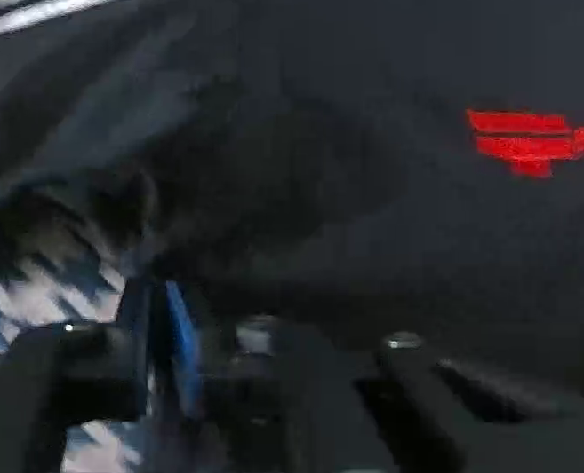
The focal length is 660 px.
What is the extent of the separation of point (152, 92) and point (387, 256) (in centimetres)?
9.2

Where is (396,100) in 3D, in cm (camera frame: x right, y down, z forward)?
(3.7, -4.6, 22.7)

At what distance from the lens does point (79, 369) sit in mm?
94

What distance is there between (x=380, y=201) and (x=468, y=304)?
1.66 inches

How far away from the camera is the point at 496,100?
0.235 metres

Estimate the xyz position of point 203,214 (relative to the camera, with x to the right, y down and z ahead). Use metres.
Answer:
(-0.024, -0.006, 0.182)

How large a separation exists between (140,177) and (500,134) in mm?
127

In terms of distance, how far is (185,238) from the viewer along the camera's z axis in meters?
0.177

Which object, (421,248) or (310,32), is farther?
(310,32)

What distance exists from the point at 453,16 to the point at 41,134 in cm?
16.8

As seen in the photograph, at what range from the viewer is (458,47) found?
24.8 cm

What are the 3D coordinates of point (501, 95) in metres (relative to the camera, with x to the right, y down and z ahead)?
(0.080, -0.050, 0.237)

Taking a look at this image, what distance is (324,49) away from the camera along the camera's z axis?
0.233 m

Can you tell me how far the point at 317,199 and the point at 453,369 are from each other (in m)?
0.111

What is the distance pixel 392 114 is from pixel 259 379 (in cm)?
14.6

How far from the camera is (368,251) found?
191 millimetres

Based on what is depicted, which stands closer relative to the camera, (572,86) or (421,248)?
(421,248)

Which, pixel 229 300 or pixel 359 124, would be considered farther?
pixel 359 124

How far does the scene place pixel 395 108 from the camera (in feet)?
0.737

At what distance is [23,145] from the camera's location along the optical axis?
0.660ft

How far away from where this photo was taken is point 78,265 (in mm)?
185
